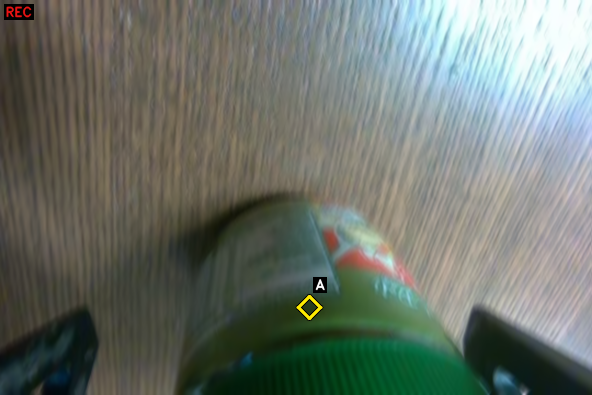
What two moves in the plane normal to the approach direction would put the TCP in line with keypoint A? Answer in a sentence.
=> Move the gripper 0.5 cm right and 2.6 cm up.
